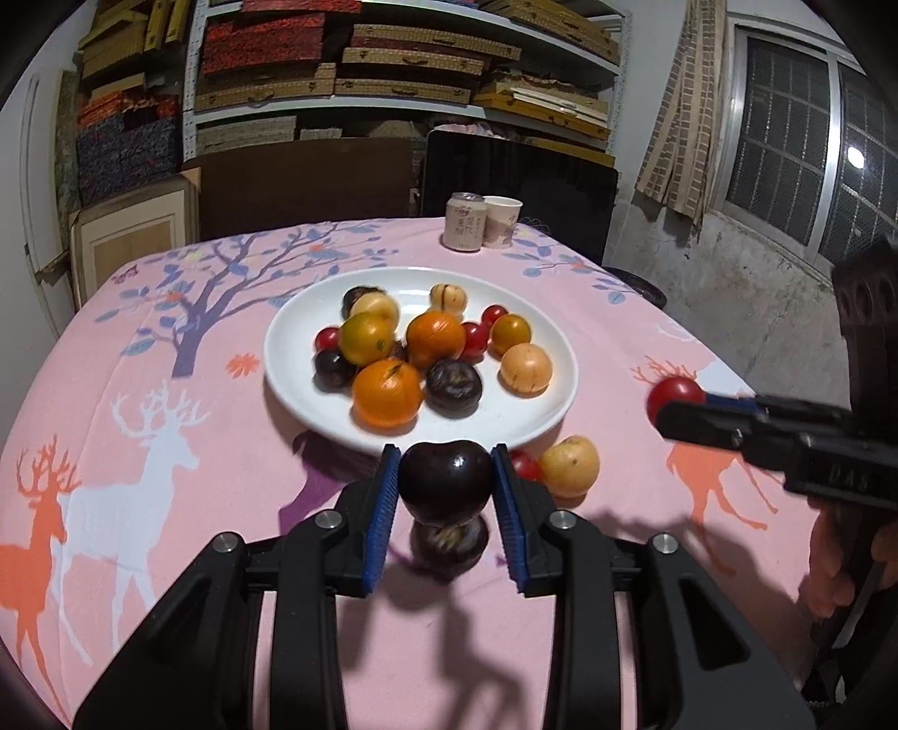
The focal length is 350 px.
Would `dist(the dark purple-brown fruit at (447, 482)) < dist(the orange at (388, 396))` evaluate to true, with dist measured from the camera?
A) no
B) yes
B) yes

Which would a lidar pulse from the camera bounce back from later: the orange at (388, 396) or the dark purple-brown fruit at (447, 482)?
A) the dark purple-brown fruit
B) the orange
B) the orange

